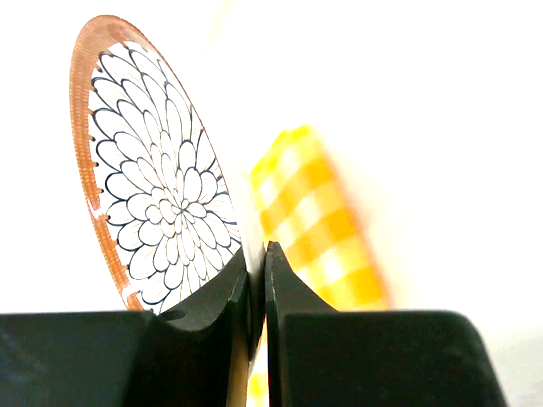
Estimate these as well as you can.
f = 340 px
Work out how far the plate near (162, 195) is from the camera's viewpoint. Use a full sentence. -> The distance between the lens and the plate near (162, 195) is 226 millimeters.
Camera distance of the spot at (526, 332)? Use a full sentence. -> From the viewpoint of this photo, the spot at (526, 332) is 183 millimeters away.
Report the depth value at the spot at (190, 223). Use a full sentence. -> From the lens, the spot at (190, 223) is about 210 millimeters away.
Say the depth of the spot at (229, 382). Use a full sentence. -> Measured from the camera, the spot at (229, 382) is 63 millimeters away.
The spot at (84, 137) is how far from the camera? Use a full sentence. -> The camera is separated from the spot at (84, 137) by 237 millimeters.
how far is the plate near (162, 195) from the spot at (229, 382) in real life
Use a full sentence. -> In the real scene, the spot at (229, 382) and the plate near (162, 195) are separated by 180 millimeters, point to point.
